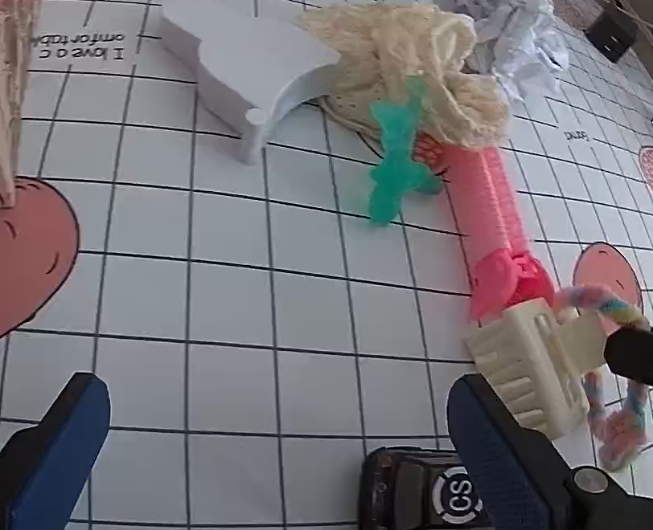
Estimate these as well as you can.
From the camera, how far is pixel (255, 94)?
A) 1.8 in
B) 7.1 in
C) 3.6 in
B

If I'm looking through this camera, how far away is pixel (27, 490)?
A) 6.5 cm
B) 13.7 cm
A

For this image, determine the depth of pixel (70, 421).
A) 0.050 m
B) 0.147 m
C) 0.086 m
C

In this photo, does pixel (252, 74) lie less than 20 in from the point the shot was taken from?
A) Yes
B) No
A

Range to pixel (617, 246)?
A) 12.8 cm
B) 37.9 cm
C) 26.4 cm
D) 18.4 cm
C

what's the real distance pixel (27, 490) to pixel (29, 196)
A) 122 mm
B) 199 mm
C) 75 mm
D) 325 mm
A

